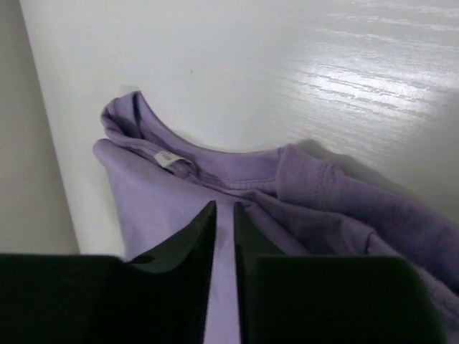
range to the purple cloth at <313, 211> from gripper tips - 1.9 in
